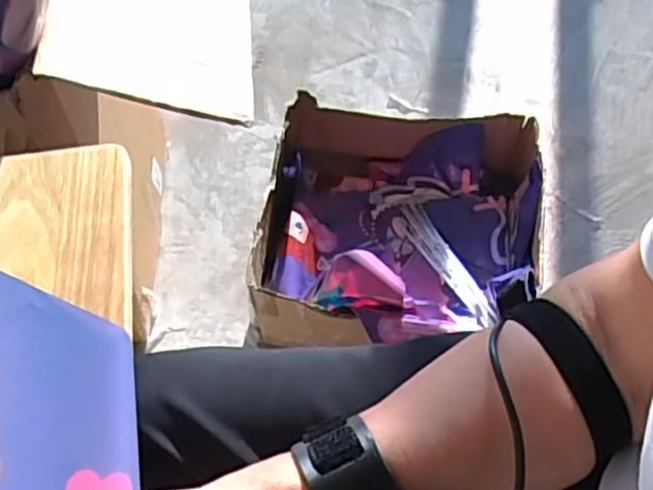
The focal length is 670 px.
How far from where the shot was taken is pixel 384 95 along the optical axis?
1254 mm

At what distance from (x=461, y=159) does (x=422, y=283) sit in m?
0.21

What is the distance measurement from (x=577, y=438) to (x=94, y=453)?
0.28 meters

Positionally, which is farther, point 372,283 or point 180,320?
point 180,320

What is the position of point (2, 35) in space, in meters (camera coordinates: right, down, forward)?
(-0.273, -0.177, 0.567)

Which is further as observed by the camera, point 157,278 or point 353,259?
point 157,278

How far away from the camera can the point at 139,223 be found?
1045 mm

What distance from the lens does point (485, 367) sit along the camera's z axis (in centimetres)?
30.9

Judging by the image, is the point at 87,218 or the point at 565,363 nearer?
the point at 565,363

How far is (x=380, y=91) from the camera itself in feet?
4.06

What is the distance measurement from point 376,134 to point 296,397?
2.316 feet

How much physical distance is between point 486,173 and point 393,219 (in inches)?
6.46

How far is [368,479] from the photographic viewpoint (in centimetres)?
28.3

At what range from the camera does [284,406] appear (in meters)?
0.42

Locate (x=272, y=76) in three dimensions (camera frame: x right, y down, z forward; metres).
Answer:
(-0.105, -0.325, 1.299)

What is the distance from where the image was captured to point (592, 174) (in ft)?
3.74

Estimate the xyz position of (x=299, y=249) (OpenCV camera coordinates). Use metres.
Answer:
(-0.039, 0.007, 0.973)

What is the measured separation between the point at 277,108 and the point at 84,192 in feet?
2.55

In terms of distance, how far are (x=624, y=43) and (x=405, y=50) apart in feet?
1.39

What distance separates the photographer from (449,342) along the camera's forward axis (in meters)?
0.44

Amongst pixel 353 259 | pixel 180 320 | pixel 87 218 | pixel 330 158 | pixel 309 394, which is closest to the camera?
pixel 309 394

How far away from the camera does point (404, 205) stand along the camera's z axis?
107.1 centimetres

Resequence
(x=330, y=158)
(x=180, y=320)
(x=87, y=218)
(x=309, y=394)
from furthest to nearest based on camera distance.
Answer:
(x=330, y=158) > (x=180, y=320) > (x=87, y=218) > (x=309, y=394)
